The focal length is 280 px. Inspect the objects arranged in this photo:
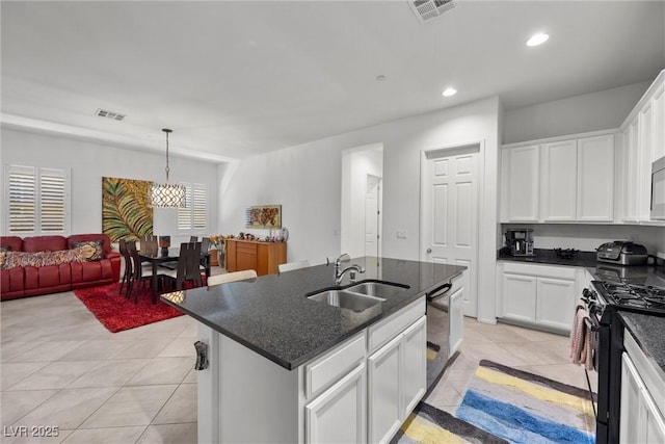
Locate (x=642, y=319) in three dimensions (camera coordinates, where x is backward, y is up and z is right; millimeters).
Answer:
(-1353, -469, 1491)

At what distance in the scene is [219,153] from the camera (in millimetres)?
6629

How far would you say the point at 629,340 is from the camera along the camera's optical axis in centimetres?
134

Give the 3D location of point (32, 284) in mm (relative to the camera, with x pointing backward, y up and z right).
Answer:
(-4383, -971, -4669)

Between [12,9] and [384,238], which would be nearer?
[12,9]

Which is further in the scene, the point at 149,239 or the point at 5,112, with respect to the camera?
the point at 149,239

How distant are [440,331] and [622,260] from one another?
2.17 m

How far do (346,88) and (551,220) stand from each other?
2863 millimetres

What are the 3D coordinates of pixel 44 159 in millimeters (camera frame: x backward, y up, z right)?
(-5148, 1141, -5275)

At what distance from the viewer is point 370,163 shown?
5.76 m

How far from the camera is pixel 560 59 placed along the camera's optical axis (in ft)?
8.62

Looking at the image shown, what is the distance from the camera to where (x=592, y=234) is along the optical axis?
333cm

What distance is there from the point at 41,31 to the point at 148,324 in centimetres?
299

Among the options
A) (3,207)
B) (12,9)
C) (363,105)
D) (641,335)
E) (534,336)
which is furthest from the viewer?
(3,207)

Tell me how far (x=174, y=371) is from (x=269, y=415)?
179 cm

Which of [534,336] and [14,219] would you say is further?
[14,219]

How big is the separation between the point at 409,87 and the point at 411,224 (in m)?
1.80

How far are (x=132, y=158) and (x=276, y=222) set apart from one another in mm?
3466

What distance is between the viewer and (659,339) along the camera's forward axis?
114cm

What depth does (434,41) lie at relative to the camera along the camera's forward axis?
2379mm

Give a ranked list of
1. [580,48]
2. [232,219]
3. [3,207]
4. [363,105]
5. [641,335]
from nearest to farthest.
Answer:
[641,335] < [580,48] < [363,105] < [3,207] < [232,219]

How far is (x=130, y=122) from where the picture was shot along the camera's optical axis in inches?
174

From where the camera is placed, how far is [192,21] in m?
2.15
